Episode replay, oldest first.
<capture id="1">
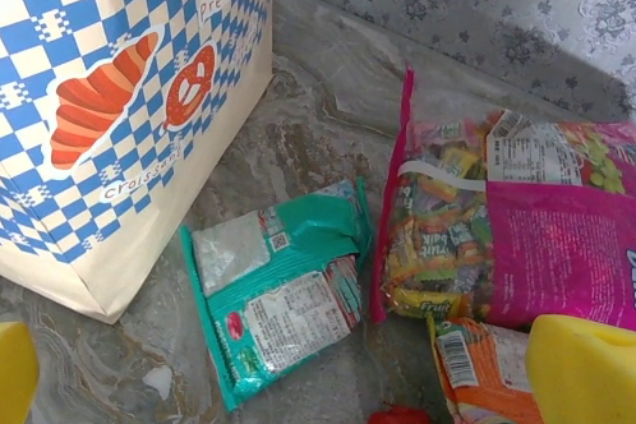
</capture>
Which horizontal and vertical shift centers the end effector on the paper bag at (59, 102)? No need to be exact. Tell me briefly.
Move the gripper 0.09m left and 0.00m up.
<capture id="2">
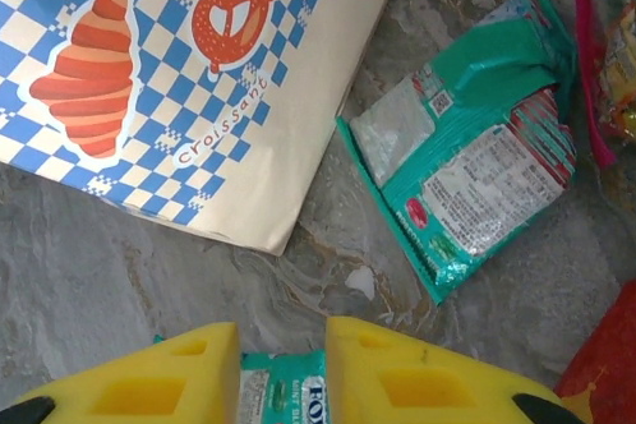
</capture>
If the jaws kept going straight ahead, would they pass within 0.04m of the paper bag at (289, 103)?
yes
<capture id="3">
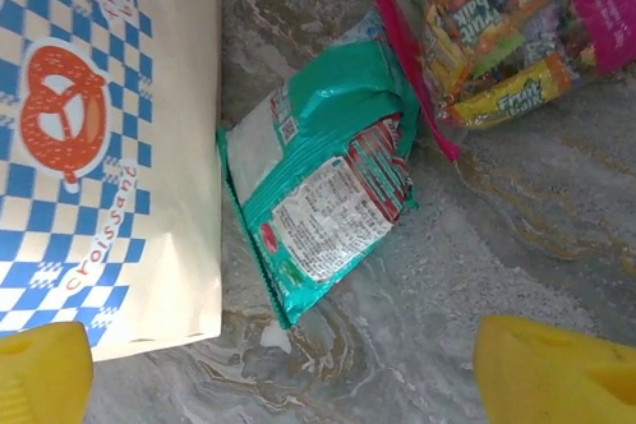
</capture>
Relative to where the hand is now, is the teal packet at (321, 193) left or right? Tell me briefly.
Right for the teal packet at (321, 193).
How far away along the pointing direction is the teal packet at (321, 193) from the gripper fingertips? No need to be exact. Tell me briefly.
Roughly 0.15m.
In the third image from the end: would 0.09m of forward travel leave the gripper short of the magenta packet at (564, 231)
yes
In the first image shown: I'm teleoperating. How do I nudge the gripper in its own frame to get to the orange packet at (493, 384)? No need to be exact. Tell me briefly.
That's 0.13m right, 0.17m down and 0.14m forward.
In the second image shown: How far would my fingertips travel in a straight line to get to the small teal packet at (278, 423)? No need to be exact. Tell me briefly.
approx 0.23m
